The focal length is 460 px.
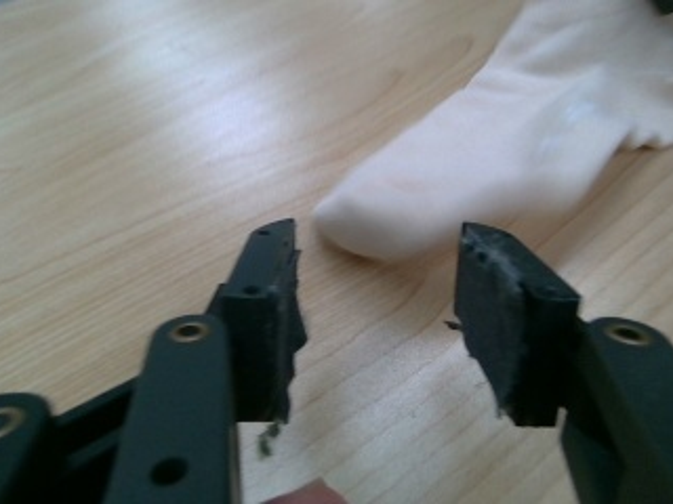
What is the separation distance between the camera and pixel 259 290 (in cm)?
7.5

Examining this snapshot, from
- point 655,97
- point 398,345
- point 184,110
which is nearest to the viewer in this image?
point 398,345

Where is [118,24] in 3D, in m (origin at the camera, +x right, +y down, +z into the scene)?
(-0.129, -0.135, 0.267)

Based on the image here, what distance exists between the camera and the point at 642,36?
0.187m

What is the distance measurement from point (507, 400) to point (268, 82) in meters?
0.184

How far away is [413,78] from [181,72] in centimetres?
11.6

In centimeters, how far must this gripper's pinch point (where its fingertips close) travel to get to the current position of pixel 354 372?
3.1

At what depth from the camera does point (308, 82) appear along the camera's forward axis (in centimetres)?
21.3

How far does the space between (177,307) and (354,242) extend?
0.200ft

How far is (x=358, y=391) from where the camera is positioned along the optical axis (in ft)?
0.413

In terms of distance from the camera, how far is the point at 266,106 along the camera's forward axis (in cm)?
20.5

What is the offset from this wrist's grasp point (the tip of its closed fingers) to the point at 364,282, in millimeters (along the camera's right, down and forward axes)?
(0, 2, 33)

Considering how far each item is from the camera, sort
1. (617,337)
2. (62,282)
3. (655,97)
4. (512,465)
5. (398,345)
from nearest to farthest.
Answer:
(617,337)
(512,465)
(398,345)
(62,282)
(655,97)

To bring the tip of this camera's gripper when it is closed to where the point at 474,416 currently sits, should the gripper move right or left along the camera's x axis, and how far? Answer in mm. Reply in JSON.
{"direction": "right", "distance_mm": 27}

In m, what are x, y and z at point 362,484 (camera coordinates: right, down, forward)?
(0.006, 0.057, 0.112)

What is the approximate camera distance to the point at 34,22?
0.917 feet

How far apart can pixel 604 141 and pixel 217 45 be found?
0.626 feet

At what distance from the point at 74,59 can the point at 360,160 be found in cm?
18.2

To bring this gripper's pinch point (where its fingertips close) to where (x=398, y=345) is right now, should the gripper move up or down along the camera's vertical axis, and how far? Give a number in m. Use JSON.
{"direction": "down", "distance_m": 0.020}

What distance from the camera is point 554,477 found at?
109 mm

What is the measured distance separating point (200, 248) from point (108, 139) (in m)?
0.084

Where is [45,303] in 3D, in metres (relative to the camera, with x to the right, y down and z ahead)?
(-0.099, 0.018, 0.154)

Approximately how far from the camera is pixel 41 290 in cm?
15.7

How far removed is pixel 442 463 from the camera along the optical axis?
11.3 cm

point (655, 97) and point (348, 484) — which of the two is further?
point (655, 97)

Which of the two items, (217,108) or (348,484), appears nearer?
(348,484)
